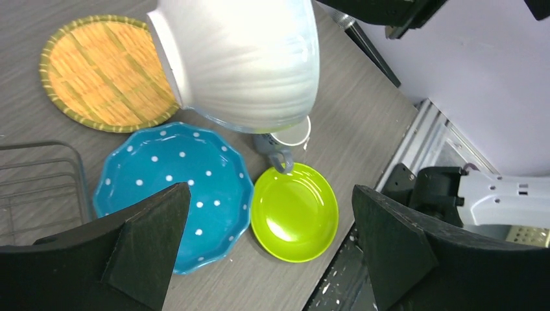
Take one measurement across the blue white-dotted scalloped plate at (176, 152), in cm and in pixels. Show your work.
Actual size ~ 19.3 cm
Opposite edges: (120, 147), (239, 235)
Size in the image = sqrt((239 - 120)**2 + (235 - 147)**2) = 148 px
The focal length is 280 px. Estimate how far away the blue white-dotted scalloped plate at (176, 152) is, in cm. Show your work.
Distance = focal length * actual size / size in the image = 280 * 19.3 / 148 = 36.5 cm
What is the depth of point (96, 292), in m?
0.073
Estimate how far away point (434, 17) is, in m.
0.543
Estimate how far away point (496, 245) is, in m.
0.066
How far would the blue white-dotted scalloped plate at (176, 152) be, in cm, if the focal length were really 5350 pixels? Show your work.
Distance = focal length * actual size / size in the image = 5350 * 19.3 / 148 = 697.7 cm
